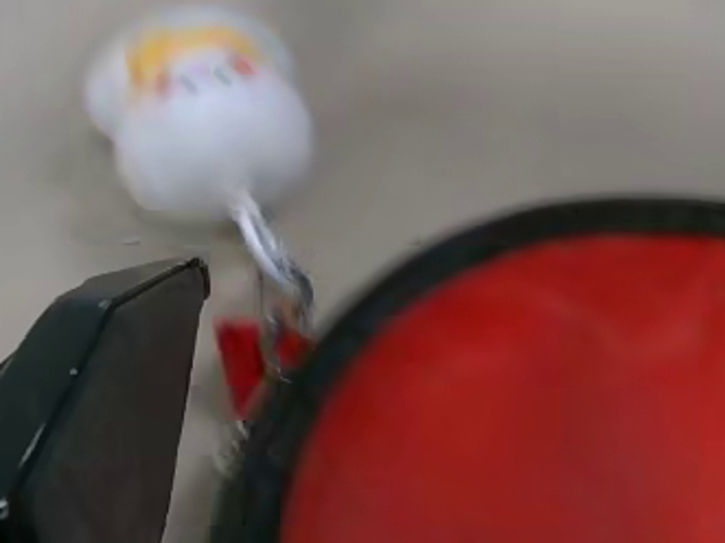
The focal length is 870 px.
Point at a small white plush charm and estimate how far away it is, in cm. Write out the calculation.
Location: (193, 99)
Opposite edges: (116, 158), (290, 71)
Size in pixels = sqrt((290 - 116)^2 + (158 - 71)^2) = 195 px
Actual size: about 4.8 cm
Distance = focal length * actual size / size in pixels = 870 * 4.8 / 195 = 21.4 cm
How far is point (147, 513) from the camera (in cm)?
7.9
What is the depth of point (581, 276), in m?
0.185
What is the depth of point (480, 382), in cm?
17.0
